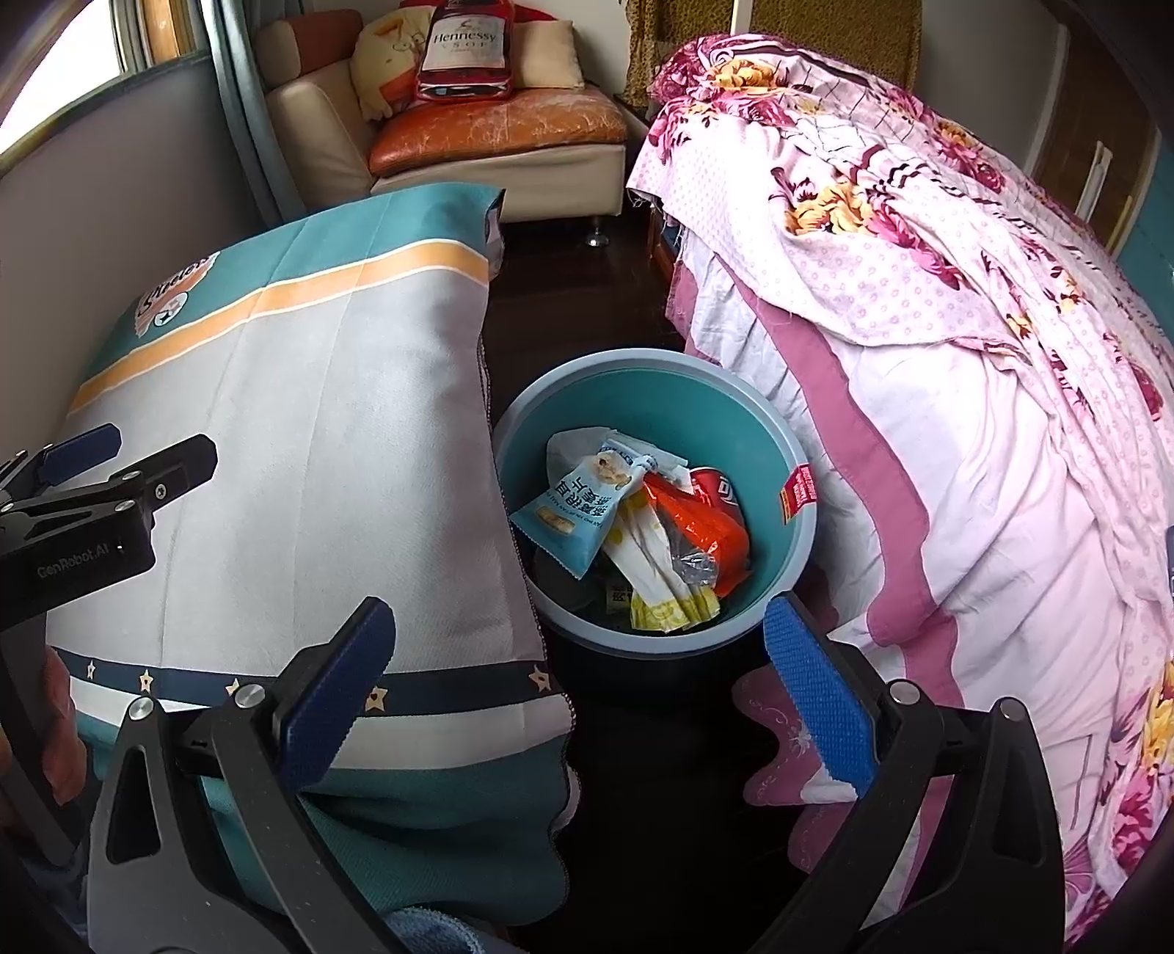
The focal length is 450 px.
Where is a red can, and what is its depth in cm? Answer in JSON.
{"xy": [711, 485], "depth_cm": 38.0}
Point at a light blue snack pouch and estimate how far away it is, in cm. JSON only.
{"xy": [569, 521], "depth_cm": 31.9}
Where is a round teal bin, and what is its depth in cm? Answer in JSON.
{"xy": [679, 402], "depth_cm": 38.5}
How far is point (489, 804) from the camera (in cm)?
16.9
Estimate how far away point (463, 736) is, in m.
0.17
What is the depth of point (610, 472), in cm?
35.7
